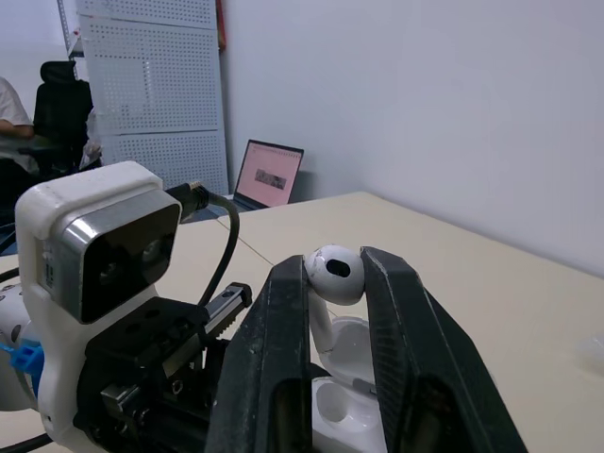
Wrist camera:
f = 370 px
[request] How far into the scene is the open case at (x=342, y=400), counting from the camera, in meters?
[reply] 0.11 meters.
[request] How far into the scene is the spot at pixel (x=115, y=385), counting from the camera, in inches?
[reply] 5 inches.
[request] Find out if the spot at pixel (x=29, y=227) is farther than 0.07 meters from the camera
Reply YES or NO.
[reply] YES.
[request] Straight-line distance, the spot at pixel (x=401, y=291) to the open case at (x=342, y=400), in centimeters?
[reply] 5 centimeters.
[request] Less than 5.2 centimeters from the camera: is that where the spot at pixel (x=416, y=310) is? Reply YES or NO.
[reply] NO.
